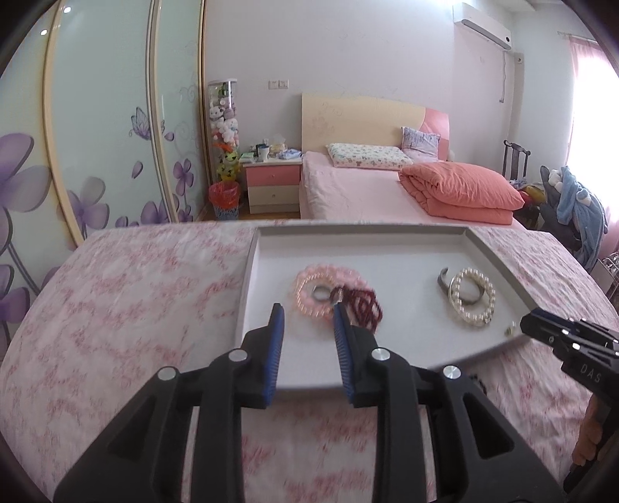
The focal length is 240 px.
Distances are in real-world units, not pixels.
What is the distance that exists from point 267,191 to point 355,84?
1.270 m

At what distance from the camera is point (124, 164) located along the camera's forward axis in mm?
848

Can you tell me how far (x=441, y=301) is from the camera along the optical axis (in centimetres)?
23.8

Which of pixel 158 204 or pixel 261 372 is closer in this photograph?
pixel 261 372

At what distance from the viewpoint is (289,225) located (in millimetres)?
304

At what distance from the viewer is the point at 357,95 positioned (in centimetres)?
173.4

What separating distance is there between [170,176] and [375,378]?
1.645 m

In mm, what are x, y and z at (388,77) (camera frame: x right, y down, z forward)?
(732, -1613, 1663)

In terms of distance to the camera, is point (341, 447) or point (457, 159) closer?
point (341, 447)

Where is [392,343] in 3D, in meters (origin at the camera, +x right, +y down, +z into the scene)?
(0.076, 0.084, 0.198)

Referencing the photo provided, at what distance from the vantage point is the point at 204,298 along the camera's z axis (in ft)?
0.783

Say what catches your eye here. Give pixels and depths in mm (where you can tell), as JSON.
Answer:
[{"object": "nightstand", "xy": [273, 182], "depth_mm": 1852}, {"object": "bed", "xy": [368, 190], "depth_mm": 1333}, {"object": "white pearl bracelet", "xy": [472, 296]}, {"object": "pink bead bracelet", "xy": [310, 279]}, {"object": "grey tray", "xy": [271, 232], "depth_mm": 303}, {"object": "grey bangle", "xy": [443, 281]}]

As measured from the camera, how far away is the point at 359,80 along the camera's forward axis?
5.521ft

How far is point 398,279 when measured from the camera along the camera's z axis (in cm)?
26.8

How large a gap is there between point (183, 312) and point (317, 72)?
2.163 metres

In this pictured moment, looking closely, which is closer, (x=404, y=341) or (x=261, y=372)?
(x=261, y=372)

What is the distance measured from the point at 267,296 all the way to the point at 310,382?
10.4cm

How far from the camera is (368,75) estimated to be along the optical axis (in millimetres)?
1655
